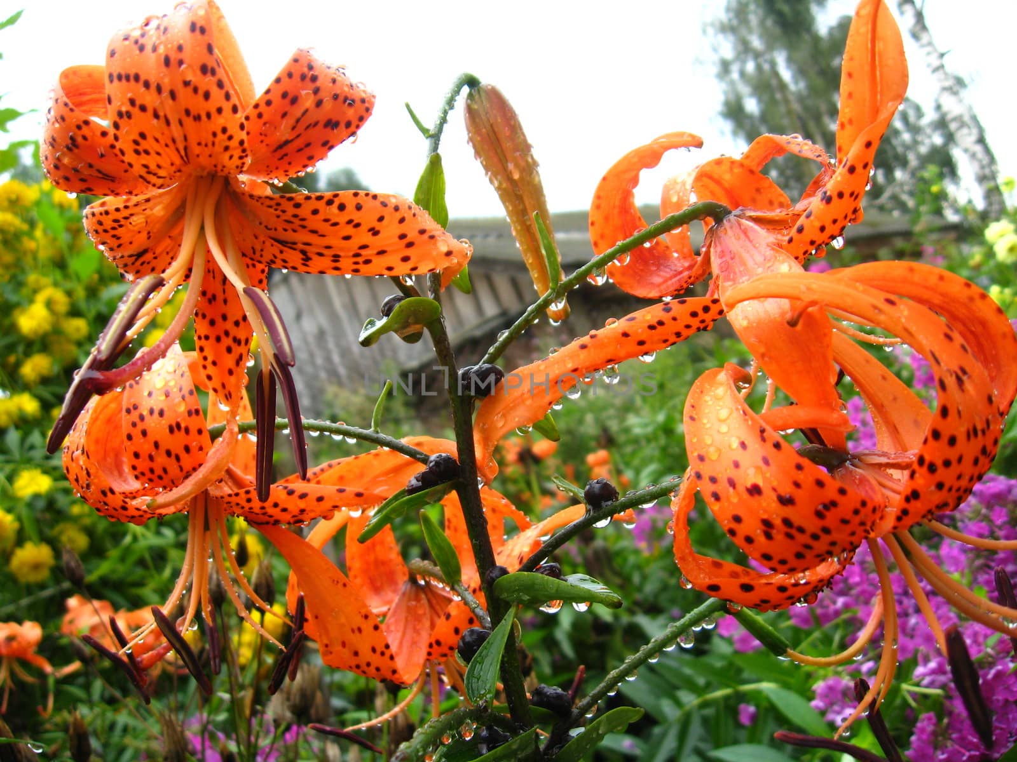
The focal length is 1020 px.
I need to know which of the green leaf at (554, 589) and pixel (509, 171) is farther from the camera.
pixel (509, 171)
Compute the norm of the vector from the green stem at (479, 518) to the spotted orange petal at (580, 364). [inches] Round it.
2 inches
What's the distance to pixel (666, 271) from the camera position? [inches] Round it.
14 inches
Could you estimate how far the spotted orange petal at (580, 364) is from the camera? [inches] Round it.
12 inches
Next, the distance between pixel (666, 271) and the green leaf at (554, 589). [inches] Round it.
5 inches
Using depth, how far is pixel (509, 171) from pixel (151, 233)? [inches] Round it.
5 inches
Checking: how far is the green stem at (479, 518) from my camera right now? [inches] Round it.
12 inches
